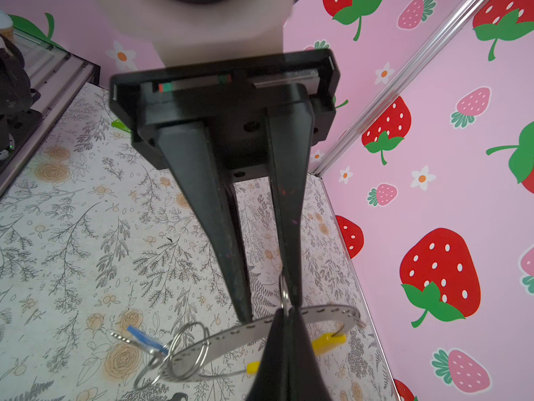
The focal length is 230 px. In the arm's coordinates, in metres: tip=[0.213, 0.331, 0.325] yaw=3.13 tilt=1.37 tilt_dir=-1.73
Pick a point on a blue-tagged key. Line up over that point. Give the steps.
Blue-tagged key: pixel (141, 336)
Where the gripper would land: below the picture
Error right in the picture ≈ -0.016 m
Error up in the picture ≈ 0.077 m
Picture right, in the arm's axes = (cos(yaw), sin(yaw)) = (cos(3.13), sin(3.13)) = (-1.000, 0.012)
Picture up, in the arm's axes = (-sin(yaw), cos(yaw)) = (-0.012, -1.000)
Move = error right × picture right + error up × picture up = -0.016 × (-1.000, 0.012) + 0.077 × (-0.012, -1.000) = (0.015, -0.077) m
Target = tip + move = (0.213, 0.331) + (0.015, -0.077) = (0.228, 0.254) m
Length of the move = √(0.015² + (-0.077)²) = 0.078 m
Already lined up (within 0.02 m)? 0.078 ≥ 0.02, so no
